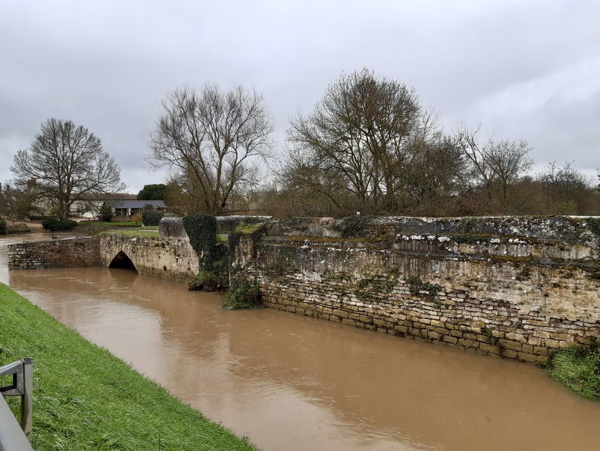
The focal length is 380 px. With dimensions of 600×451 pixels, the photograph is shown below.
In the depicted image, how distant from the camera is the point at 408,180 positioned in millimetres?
13656

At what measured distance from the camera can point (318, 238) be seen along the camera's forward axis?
9.71 metres

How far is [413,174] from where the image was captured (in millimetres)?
13586

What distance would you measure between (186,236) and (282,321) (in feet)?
20.4

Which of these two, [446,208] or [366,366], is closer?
[366,366]

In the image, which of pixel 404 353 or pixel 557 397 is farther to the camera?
pixel 404 353

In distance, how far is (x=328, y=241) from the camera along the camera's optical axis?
9422 mm

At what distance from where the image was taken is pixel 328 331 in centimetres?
876

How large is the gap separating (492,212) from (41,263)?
779 inches

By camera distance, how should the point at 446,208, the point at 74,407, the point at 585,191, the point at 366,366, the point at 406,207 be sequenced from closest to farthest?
the point at 74,407
the point at 366,366
the point at 446,208
the point at 406,207
the point at 585,191

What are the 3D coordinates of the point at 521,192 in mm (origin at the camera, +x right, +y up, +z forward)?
(10200, 1523, 17391)

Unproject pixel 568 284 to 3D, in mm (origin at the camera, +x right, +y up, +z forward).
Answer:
(4386, -960, 6172)

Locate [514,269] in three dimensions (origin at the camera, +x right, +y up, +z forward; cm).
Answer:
(380, -78, 670)

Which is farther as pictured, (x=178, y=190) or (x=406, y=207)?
(x=178, y=190)

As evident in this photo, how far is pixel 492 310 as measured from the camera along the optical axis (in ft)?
22.7

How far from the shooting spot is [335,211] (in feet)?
48.6

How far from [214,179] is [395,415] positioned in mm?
19583

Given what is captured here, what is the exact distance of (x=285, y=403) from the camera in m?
5.63

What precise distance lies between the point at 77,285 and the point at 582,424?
52.1 feet

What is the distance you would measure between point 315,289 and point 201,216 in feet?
17.9

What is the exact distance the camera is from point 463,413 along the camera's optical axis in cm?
535

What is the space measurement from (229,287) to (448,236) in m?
6.65

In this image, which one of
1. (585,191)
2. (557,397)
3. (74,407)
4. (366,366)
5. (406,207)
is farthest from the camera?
(585,191)
